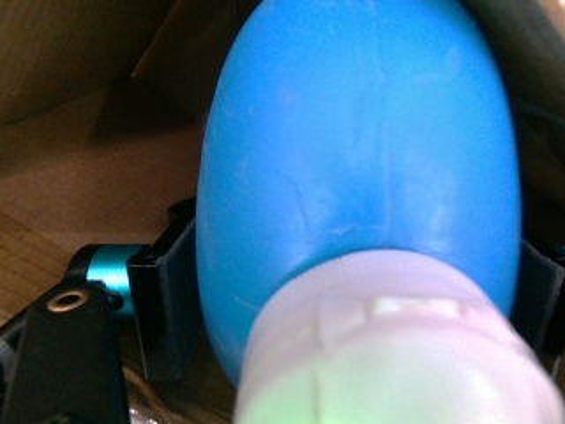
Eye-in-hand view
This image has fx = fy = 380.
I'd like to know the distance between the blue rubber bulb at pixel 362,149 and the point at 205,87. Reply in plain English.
My estimate is 6.3 in.
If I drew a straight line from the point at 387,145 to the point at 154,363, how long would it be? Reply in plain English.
It comes to 2.4 in.
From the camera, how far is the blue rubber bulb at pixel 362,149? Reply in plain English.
Roughly 2.4 in from the viewpoint.
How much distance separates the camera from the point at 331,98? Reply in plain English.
Looks like 2.4 in.
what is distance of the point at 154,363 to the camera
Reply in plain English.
Estimated at 3.1 in.
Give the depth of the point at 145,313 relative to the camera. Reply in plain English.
About 3.0 in from the camera.
